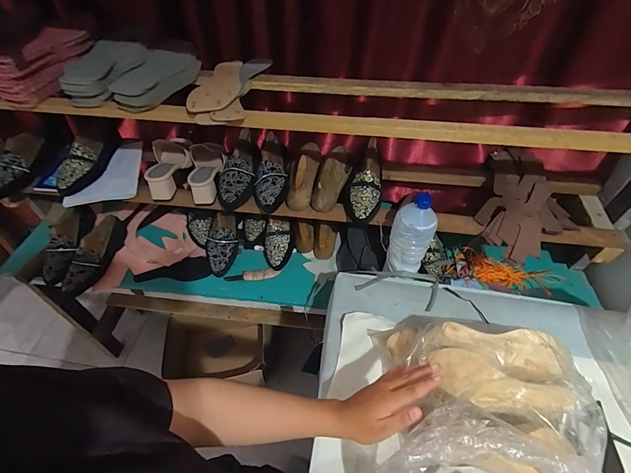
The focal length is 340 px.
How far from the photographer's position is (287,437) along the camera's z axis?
43.3cm

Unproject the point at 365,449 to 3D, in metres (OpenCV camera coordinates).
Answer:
(0.077, 0.332, 0.530)

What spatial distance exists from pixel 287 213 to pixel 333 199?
114mm

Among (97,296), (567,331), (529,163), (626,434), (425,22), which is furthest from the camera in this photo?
(97,296)

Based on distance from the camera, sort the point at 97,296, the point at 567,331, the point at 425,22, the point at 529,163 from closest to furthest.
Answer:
the point at 567,331 < the point at 425,22 < the point at 529,163 < the point at 97,296

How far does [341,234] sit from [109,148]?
64.4cm

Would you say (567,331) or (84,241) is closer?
(567,331)

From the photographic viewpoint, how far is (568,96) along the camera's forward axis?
67.0cm

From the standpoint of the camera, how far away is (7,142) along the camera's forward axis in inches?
30.48

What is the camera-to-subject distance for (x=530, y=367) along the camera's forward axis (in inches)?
20.06

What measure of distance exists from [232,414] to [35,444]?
23.1 centimetres

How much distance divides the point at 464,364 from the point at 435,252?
17.86 inches

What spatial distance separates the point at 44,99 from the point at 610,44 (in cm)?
106.2

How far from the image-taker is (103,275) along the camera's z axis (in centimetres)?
88.2

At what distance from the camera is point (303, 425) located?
0.435 metres

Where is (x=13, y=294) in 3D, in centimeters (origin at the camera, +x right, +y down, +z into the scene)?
(-137.6, 26.6, 155.0)

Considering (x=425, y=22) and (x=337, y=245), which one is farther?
(x=337, y=245)

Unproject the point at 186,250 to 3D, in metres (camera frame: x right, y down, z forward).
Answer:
(-0.361, 0.040, 0.949)

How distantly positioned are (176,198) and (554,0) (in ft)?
2.770

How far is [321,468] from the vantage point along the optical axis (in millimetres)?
509

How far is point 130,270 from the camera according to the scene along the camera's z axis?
35.85 inches

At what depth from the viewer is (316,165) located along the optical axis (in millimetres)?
850

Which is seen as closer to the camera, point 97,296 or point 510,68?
point 510,68
